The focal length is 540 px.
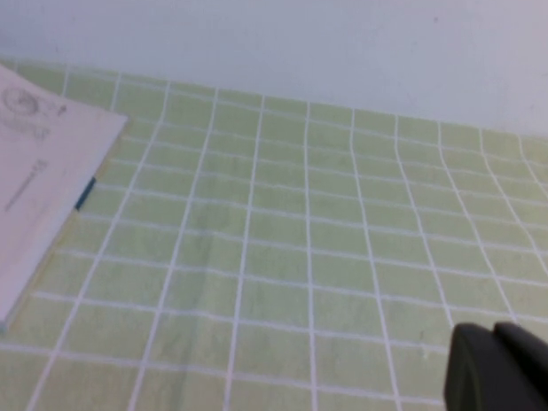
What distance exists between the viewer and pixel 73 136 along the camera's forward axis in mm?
464

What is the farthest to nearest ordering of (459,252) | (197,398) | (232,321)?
(459,252)
(232,321)
(197,398)

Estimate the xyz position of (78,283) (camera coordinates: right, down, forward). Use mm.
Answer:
(-123, 49, 339)

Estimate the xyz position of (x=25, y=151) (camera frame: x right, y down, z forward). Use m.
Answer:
(-0.195, -0.042, 0.427)

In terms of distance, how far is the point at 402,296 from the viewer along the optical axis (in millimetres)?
384

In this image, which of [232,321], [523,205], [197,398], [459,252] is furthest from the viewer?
[523,205]

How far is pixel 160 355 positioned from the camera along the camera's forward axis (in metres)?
0.306

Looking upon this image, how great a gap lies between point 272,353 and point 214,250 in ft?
0.314

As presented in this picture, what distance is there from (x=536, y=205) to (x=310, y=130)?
0.230m

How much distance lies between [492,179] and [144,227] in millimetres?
352

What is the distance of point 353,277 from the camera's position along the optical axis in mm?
390

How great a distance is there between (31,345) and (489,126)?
0.518 metres

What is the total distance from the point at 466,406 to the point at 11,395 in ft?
0.809

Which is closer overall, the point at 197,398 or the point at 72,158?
the point at 197,398

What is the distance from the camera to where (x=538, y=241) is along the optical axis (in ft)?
1.544

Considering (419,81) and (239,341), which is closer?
(239,341)

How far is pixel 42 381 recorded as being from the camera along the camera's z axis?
281 mm

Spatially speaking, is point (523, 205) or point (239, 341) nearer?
point (239, 341)

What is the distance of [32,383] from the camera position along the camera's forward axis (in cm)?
28.0

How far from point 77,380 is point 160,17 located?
14.12 inches

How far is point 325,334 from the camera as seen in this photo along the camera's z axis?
0.342m

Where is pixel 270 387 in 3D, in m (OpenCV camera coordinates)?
(-0.002, 0.103, 0.302)

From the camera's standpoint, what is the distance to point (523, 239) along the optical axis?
1.539 feet
